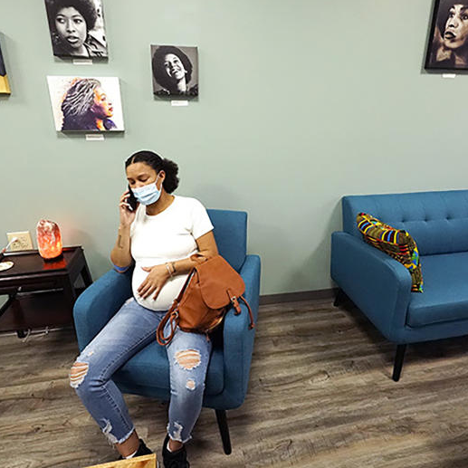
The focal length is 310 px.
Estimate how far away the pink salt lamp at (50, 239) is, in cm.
174.8
